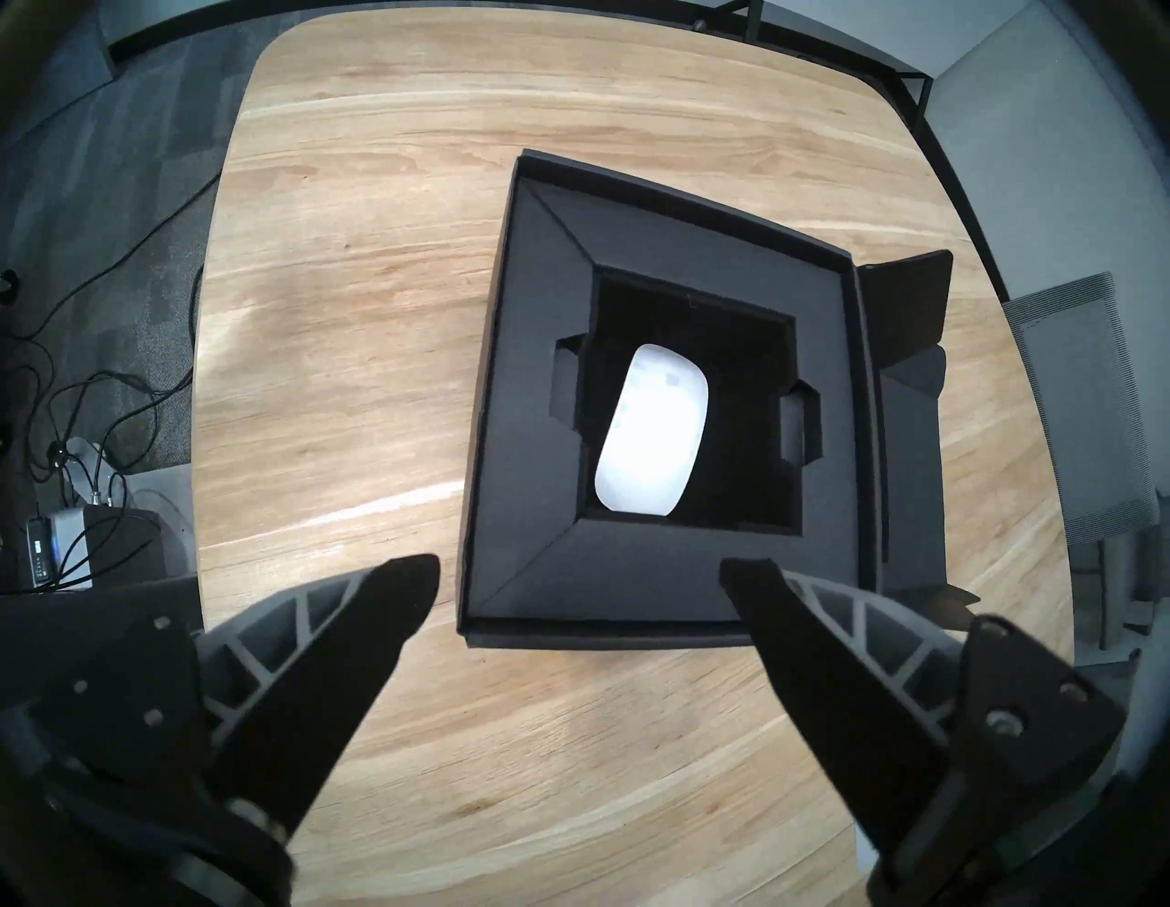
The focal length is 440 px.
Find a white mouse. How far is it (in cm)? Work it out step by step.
Pixel: (660, 417)
Edges: (612, 420), (698, 449)
Size in the image = √((698 - 612)² + (449 - 420)²) = 91 px
Real size ≈ 5.6 cm
Depth = focal length · real size / size in the image = 440 · 5.6 / 91 = 27.1 cm
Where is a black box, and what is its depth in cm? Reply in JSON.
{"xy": [611, 263], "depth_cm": 21.5}
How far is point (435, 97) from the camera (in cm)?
36.9
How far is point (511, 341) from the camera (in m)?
0.194
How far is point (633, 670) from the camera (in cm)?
32.7
